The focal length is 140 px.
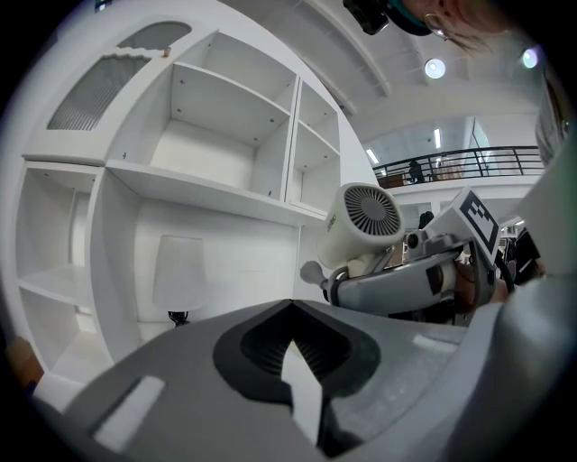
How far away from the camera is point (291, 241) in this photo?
0.683m

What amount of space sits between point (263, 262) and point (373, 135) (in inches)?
212.78

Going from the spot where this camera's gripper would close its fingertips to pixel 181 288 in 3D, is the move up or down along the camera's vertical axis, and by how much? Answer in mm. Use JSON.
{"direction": "down", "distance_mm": 73}

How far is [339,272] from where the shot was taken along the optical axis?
144 mm

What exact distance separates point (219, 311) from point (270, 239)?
0.370m

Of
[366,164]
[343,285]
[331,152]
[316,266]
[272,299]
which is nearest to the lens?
[343,285]

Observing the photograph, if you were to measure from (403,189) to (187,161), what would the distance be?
4006 mm

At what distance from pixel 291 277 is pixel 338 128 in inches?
31.21

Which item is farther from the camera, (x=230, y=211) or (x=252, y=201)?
(x=230, y=211)

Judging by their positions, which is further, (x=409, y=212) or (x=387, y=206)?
(x=409, y=212)

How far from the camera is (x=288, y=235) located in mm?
670

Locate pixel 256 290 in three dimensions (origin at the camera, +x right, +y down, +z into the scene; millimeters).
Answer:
(-144, 250, 558)

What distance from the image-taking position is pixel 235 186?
19.80 inches

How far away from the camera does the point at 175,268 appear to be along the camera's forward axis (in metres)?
0.248

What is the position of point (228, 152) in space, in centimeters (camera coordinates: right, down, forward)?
(-24.6, -32.2, 47.5)

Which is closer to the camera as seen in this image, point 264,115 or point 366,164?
point 264,115

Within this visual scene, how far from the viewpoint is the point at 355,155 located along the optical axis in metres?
1.233

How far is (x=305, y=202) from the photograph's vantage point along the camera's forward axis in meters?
0.683

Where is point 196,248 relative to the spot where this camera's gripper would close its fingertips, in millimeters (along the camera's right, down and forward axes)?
(-239, -14, 190)

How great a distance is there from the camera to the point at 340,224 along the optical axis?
0.111m

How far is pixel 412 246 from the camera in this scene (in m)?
0.128

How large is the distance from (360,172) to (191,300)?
5.305 ft

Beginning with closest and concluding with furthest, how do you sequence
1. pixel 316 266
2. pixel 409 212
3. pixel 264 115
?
pixel 316 266 < pixel 264 115 < pixel 409 212

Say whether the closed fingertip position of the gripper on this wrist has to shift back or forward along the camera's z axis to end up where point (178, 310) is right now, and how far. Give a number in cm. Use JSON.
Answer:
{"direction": "forward", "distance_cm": 12.1}

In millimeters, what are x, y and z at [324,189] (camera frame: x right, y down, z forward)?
(158, -200, 595)

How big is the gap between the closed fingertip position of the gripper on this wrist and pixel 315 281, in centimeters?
5.5

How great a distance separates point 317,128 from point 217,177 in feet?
2.040
